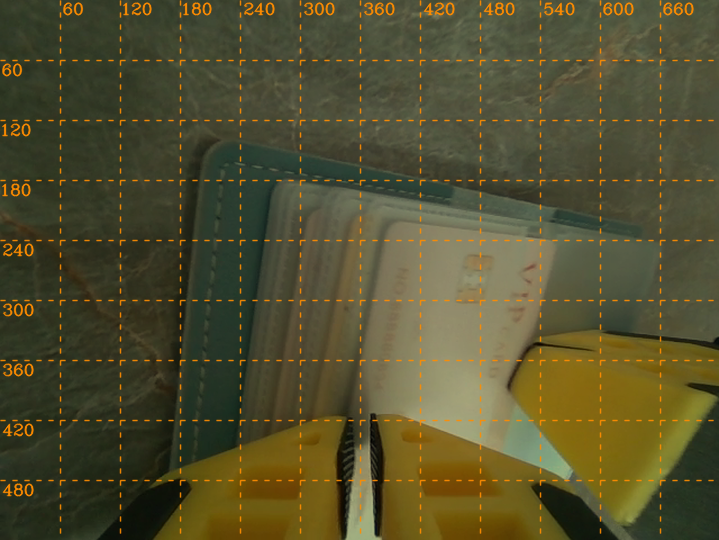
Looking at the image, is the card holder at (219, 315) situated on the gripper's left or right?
Left.
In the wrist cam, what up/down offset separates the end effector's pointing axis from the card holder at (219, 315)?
2.9 cm up.
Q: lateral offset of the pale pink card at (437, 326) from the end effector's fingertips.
1.7 cm right.
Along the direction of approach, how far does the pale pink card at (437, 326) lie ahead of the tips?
1.4 cm.
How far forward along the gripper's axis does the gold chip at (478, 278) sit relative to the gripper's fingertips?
2.1 cm.
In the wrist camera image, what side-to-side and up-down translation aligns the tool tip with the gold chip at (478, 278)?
2.7 cm right, then 2.7 cm up.
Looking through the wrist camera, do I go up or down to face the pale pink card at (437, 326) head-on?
Up.
